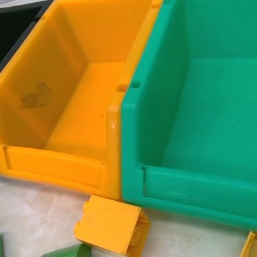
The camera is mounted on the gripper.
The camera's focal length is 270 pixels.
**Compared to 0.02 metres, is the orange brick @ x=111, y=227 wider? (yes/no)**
yes

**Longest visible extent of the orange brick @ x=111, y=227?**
0.05 metres

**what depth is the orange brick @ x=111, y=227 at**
0.17 metres

